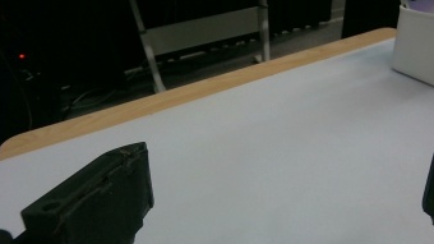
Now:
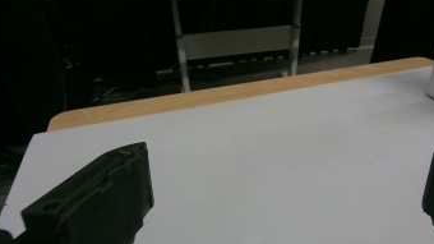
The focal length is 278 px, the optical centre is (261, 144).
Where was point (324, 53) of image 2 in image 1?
[296, 30]
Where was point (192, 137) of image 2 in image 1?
[152, 148]
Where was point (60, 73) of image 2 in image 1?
[19, 87]
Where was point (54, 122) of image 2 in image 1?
[3, 149]
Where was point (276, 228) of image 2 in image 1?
[243, 237]
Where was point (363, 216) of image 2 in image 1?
[332, 211]
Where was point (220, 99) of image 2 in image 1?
[182, 99]
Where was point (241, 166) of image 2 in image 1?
[206, 174]
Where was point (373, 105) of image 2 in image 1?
[339, 87]
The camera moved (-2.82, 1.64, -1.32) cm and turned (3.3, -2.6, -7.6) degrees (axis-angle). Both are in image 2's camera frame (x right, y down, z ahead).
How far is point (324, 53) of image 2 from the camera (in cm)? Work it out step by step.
Same point in image 1: (296, 30)
Lens distortion: small
Corrected for the turn = (296, 30) rotated by (-3.3, 2.6, 7.6) degrees = (322, 54)
Parallax in x = 322 - 324 = -2 px, too small to triangulate
Estimated depth ≈ 257.5 cm
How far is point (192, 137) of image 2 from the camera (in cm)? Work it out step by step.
Same point in image 1: (152, 148)
Lens distortion: small
Corrected for the turn = (152, 148) rotated by (-3.3, 2.6, 7.6) degrees = (166, 150)
Parallax in x = 166 - 192 = -26 px
Pixels from centre = 166 - 261 = -95 px
Depth = (focal length × move right - pixels from centre × move ahead) / parallax = (278 × (-2.82) - (-95) × (-1.32)) / (-26) = (-783.96 - 125.4) / (-26) = -909.36 / (-26) = 35.0 cm
